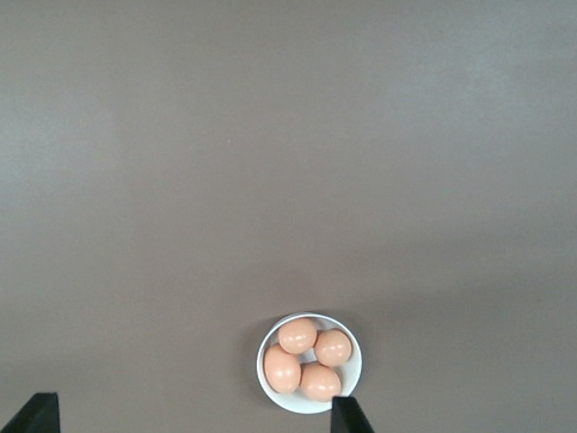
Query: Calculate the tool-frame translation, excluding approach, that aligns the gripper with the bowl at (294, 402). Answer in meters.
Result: Right 0.088 m, down 0.171 m
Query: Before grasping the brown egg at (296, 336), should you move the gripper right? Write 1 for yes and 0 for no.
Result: 1
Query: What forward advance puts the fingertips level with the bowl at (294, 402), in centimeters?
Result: 34.8 cm
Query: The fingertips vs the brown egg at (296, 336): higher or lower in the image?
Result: Lower
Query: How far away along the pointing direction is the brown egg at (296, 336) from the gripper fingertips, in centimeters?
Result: 33.7 cm
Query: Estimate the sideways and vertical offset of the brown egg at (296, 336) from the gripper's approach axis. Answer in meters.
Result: Right 0.088 m, down 0.089 m
